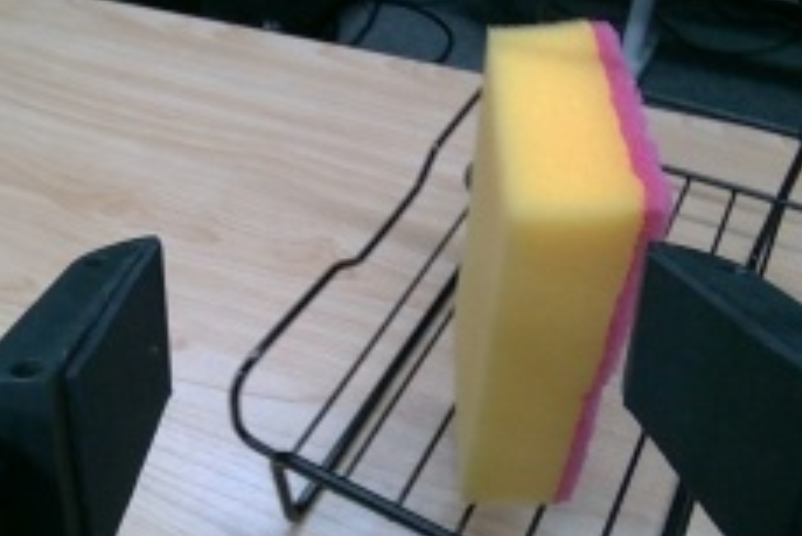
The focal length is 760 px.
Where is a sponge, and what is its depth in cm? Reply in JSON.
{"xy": [569, 194], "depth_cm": 13.9}
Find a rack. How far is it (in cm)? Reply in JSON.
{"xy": [348, 432], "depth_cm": 26.8}
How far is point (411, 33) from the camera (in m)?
1.73
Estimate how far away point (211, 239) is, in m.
0.35
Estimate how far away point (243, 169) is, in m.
0.38
